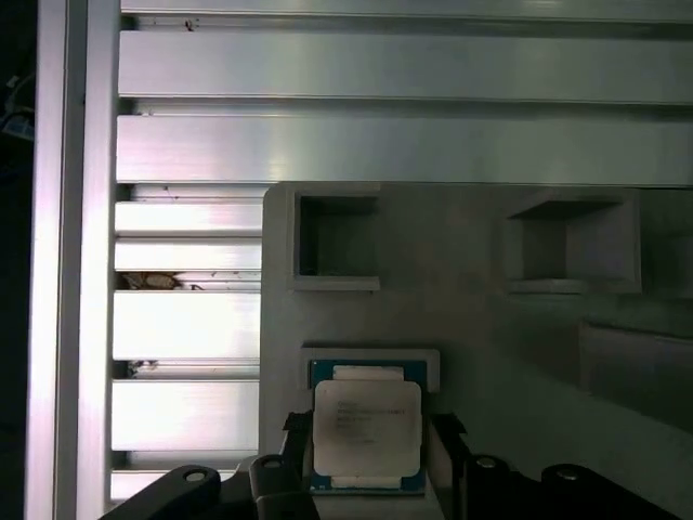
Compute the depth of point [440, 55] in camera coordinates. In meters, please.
0.198
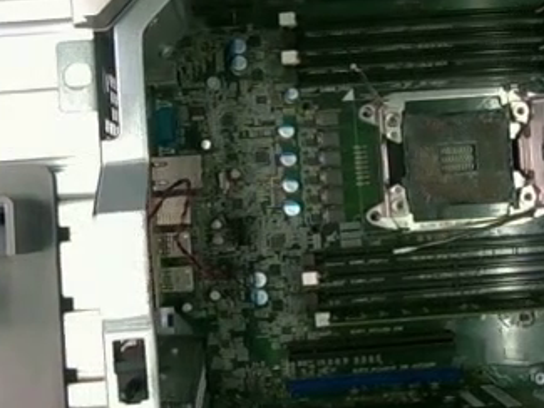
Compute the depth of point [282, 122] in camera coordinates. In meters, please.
0.356
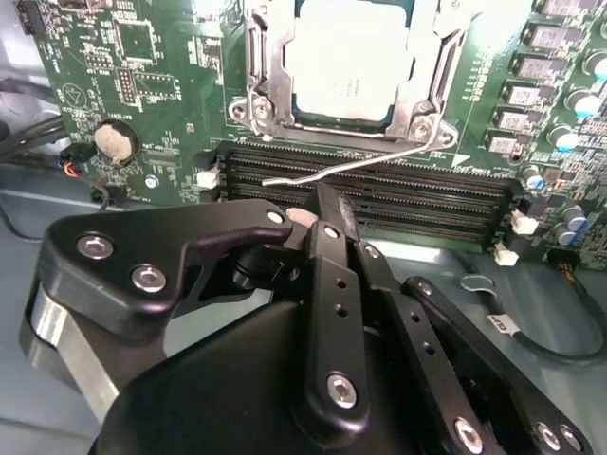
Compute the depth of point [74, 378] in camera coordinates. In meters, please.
0.071
